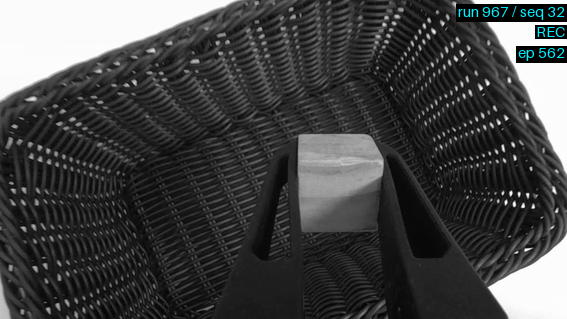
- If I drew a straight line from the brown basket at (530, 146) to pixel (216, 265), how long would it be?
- About 22.9 cm.
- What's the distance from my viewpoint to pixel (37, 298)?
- About 19.2 cm.
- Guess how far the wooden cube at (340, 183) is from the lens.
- About 10.4 cm.
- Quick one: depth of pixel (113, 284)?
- About 24.1 cm.
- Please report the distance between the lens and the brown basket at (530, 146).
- About 18.8 cm.
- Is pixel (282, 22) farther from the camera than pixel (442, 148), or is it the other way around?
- Pixel (442, 148).
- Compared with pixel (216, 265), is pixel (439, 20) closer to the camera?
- Yes.
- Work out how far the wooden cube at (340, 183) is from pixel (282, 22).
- About 15.0 cm.
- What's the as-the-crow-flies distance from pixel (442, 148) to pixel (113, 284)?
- About 24.9 cm.
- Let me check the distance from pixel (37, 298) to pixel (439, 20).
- About 28.0 cm.
